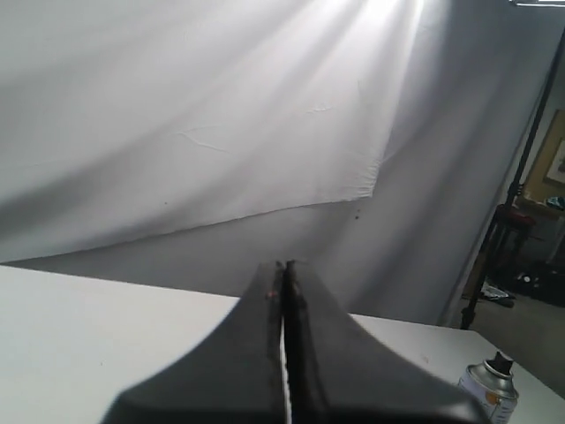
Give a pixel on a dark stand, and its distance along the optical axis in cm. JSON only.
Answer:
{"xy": [512, 230], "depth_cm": 435.5}

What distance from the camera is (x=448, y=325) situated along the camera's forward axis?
55.70 inches

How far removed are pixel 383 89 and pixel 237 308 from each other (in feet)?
3.312

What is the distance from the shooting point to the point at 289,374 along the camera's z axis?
10.5 centimetres

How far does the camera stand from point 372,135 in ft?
3.493

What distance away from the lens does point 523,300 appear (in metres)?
4.298

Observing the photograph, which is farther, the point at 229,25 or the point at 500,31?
the point at 500,31

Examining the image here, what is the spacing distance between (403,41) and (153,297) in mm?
769

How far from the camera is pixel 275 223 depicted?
106.8 cm

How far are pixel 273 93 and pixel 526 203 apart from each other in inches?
172.44

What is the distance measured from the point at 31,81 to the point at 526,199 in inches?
191.06

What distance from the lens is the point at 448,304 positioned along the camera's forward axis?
1.368m

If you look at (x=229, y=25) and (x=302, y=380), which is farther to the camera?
(x=229, y=25)

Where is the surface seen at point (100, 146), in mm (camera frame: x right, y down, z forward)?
(-351, -89, 849)

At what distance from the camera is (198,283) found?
3.461 ft

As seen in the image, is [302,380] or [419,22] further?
[419,22]

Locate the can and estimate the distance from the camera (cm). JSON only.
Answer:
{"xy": [492, 389], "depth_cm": 47.6}

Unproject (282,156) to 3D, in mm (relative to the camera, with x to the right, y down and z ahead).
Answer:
(3, -82, 1001)

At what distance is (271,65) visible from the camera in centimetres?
91.4
